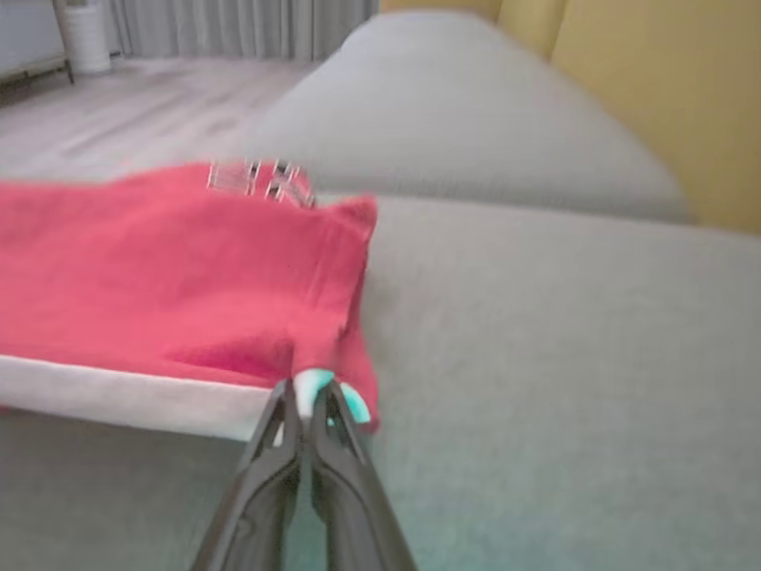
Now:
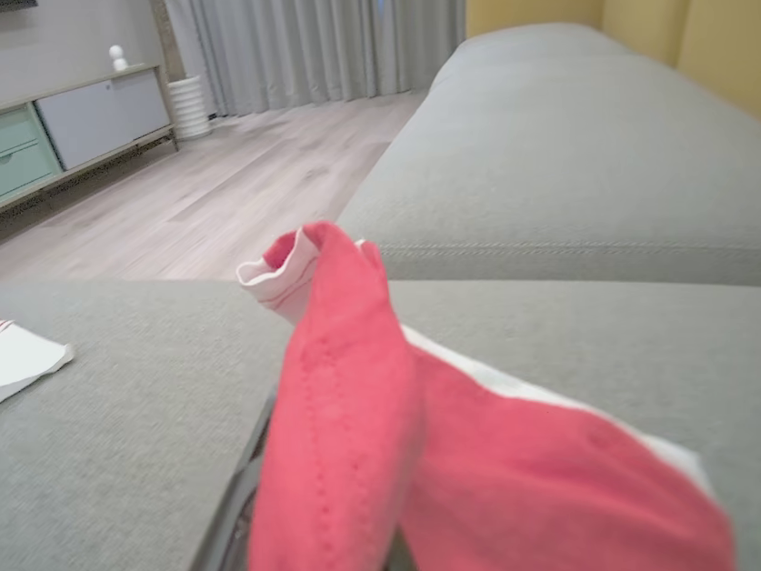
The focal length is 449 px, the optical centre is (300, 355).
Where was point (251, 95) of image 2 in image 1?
[159, 37]
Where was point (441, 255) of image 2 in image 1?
[322, 183]
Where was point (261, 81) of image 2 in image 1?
[171, 24]
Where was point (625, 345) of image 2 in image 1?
[444, 231]
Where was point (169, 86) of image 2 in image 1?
[67, 13]
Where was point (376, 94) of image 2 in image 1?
[290, 56]
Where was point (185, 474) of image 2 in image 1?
hidden
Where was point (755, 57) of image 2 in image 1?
[606, 56]
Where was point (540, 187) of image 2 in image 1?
[411, 133]
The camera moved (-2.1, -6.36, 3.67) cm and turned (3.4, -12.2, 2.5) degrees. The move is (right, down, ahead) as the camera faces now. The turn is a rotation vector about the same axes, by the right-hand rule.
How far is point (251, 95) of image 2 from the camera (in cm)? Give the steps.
Same point in image 1: (159, 37)
Lens distortion: small
Without the rotation = (159, 37) rotated by (-3.4, 12.2, -2.5) degrees = (250, 92)
Parallax in y = 92 - 95 = -3 px, too small to triangulate
Depth by eye: about 355.3 cm
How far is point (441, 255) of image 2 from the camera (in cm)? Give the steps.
Same point in image 1: (322, 183)
Lens distortion: small
Without the rotation = (322, 183) rotated by (-3.4, 12.2, -2.5) degrees = (412, 205)
Parallax in y = 205 - 255 = -50 px
Pixels from centre = 205 - 355 = -150 px
Depth = (focal length * move down - pixels from centre * move ahead) / parallax = (449 * (-6.36) - (-150) * 3.67) / (-50) = (-2855.64 - (-550.5)) / (-50) = -2305.14 / (-50) = 46.1 cm
